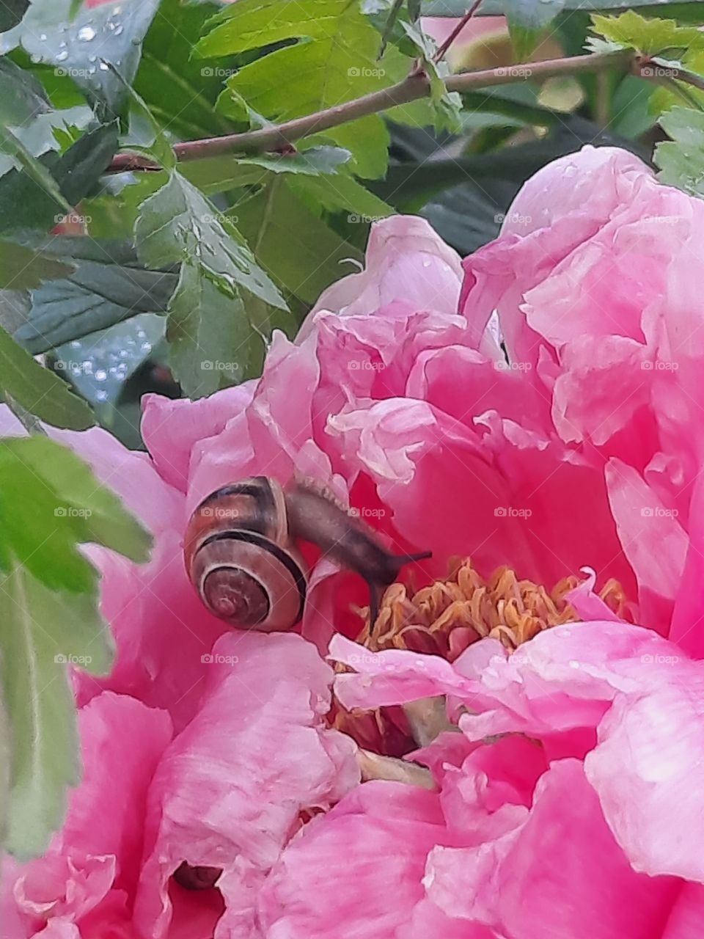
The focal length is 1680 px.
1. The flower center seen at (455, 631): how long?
I'd put the flower center seen at (455, 631) at 49 millimetres.
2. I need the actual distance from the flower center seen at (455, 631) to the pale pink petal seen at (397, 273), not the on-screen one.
I get 63 millimetres.
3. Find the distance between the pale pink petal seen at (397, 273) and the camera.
Maybe 282 millimetres.
